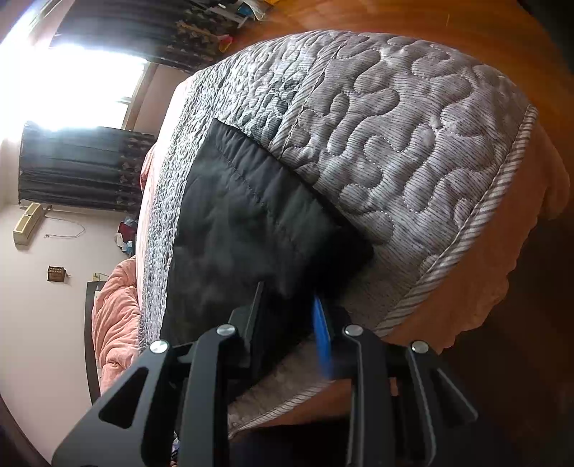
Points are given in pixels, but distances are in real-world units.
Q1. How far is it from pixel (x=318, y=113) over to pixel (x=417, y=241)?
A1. 101 millimetres

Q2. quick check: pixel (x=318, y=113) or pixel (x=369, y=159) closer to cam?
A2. pixel (x=369, y=159)

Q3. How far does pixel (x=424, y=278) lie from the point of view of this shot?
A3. 94 millimetres

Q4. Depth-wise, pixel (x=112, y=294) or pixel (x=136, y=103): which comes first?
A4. pixel (x=112, y=294)

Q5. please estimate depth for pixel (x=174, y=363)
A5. 62 millimetres

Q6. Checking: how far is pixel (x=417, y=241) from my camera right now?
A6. 95 millimetres

